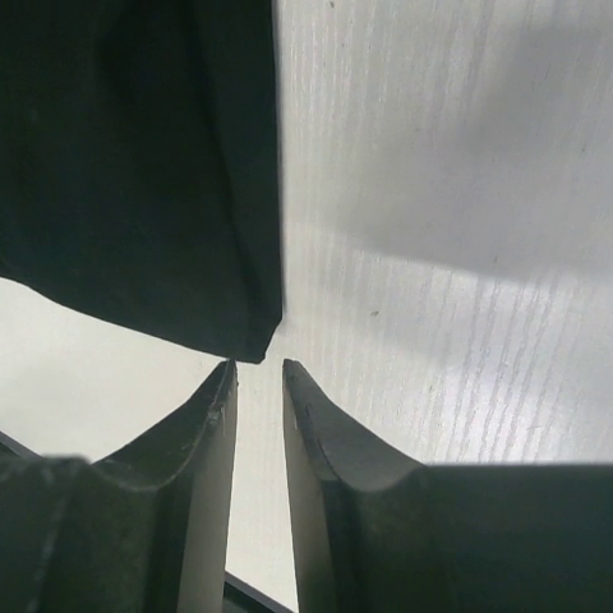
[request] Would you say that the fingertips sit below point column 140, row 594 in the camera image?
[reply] No.
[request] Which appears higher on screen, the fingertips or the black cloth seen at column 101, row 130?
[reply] In the image, the black cloth seen at column 101, row 130 appears higher than the fingertips.
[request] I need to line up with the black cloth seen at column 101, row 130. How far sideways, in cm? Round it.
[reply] 6 cm left to line up with the black cloth seen at column 101, row 130.
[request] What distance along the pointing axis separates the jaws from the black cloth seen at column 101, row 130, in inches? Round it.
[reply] Roughly 4 in.
